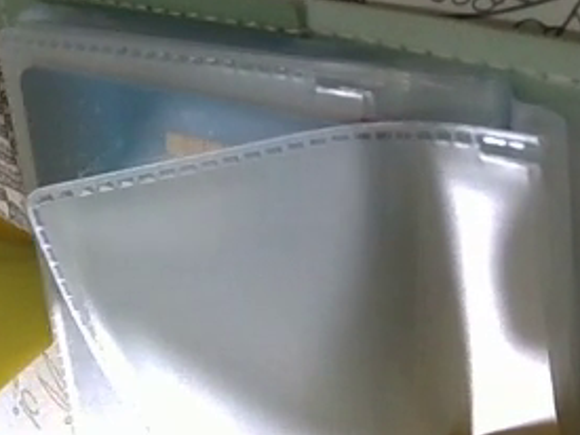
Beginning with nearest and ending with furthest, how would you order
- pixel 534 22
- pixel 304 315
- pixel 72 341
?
pixel 534 22 → pixel 304 315 → pixel 72 341

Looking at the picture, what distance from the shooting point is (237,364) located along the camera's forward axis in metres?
0.103

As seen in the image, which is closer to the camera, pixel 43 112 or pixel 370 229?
pixel 370 229

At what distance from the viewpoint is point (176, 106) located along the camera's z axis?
0.095m

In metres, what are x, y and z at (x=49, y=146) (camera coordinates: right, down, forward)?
(-0.032, -0.010, 0.113)

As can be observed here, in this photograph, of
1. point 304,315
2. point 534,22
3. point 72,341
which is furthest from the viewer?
point 72,341

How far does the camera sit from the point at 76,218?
0.353ft

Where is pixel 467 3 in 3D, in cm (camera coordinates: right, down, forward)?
(1.7, -2.0, 7.6)

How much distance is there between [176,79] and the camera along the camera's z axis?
94 mm

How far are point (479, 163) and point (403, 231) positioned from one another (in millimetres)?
11

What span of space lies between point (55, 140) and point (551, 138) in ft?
0.221

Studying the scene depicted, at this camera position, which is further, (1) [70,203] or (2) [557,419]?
(1) [70,203]

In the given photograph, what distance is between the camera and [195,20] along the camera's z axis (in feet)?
0.321

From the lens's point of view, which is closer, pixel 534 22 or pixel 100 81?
pixel 534 22

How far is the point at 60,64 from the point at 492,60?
58 mm

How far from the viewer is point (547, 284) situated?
0.076 meters

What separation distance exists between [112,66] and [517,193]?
0.172 feet

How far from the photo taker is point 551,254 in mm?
75

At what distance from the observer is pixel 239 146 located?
89 mm

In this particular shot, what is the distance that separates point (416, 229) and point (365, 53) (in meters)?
0.018

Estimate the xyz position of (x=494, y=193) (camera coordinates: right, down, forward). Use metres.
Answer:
(0.019, -0.002, 0.075)

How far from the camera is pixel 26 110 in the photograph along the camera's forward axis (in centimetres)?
11.4

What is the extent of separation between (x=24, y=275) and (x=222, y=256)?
4.9 cm
